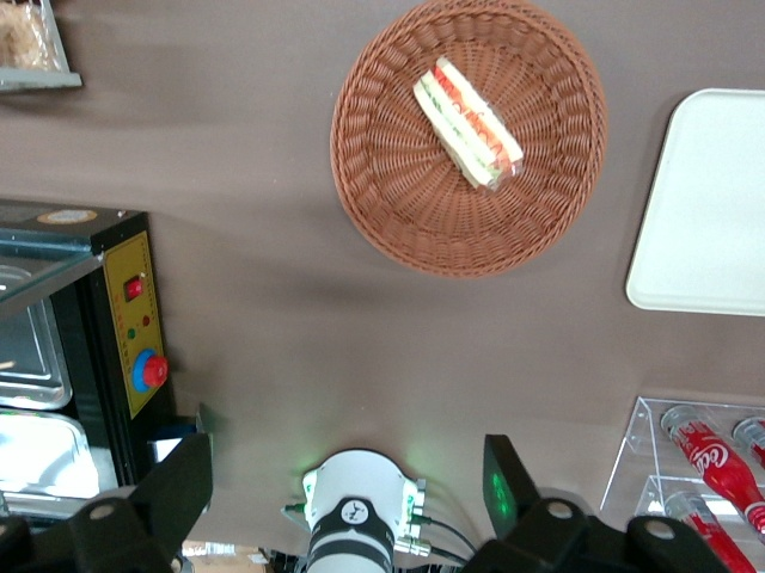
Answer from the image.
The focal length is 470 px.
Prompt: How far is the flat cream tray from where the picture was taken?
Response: 55.5 centimetres.

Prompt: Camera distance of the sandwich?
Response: 44.9 centimetres.

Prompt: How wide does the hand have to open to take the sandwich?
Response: 5.4 centimetres.

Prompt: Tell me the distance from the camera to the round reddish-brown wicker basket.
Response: 55.7 centimetres.

